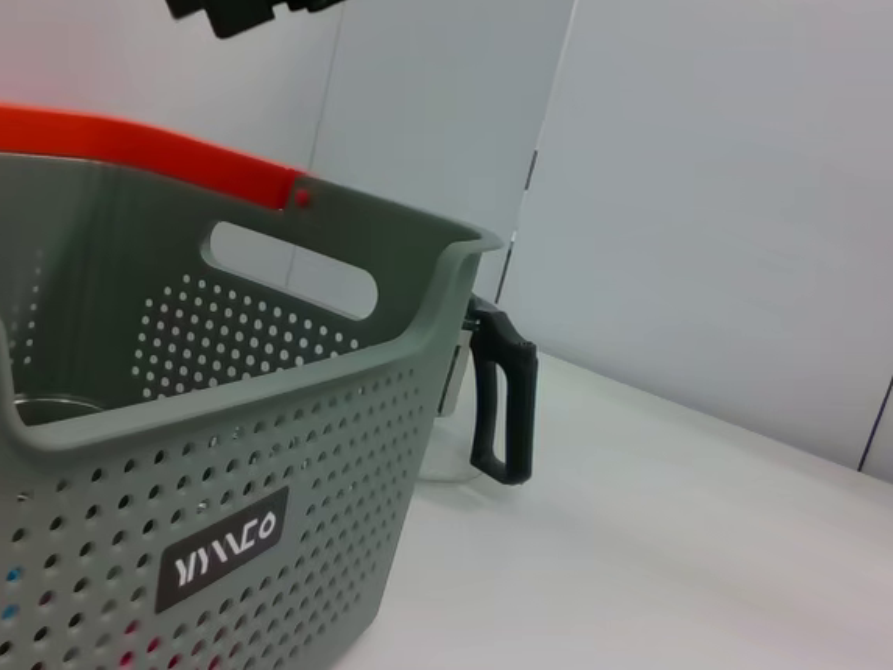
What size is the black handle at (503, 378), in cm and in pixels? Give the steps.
Real span ~ 11.0 cm
Endpoints: (503, 312), (504, 483)
Apparent span = sqrt((504 - 503)**2 + (483 - 312)**2) = 171 px
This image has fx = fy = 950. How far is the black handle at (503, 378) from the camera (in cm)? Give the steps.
Distance from the camera = focal length * real span / apparent span = 950 * 11.0 / 171 = 61.1 cm
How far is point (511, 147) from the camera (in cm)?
97.8
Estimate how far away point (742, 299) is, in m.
0.931
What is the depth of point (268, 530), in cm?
31.1
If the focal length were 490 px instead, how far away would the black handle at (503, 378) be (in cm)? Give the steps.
Distance from the camera = focal length * real span / apparent span = 490 * 11.0 / 171 = 31.5 cm
